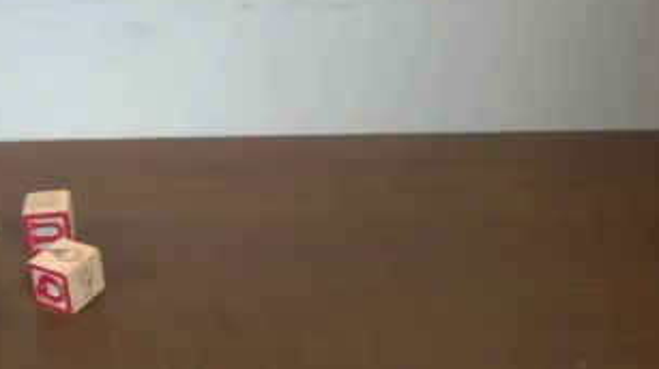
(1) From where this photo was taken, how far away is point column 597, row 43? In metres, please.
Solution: 0.64 metres
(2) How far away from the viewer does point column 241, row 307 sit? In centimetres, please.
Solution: 40 centimetres
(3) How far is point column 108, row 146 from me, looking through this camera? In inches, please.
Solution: 23 inches
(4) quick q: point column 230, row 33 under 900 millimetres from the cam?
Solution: Yes
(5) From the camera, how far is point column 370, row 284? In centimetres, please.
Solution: 43 centimetres
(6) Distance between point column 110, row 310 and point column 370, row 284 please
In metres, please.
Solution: 0.16 metres
